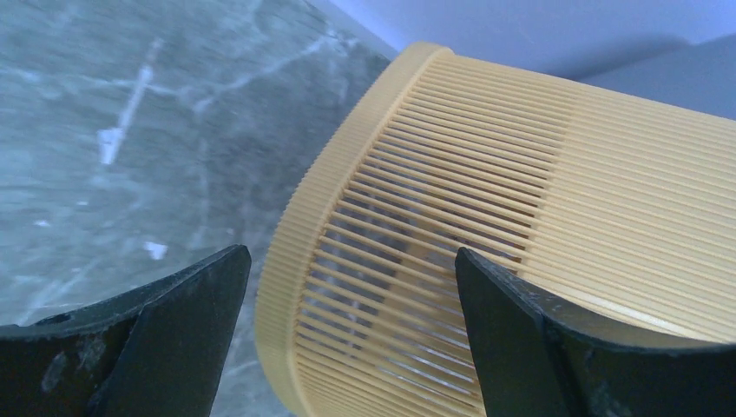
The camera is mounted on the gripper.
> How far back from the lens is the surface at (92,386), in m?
0.066m
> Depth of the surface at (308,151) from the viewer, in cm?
34.7cm
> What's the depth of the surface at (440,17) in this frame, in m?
0.408m
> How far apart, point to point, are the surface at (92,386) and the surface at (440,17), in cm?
43.9cm
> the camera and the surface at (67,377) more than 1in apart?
Yes
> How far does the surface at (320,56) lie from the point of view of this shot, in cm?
37.2cm
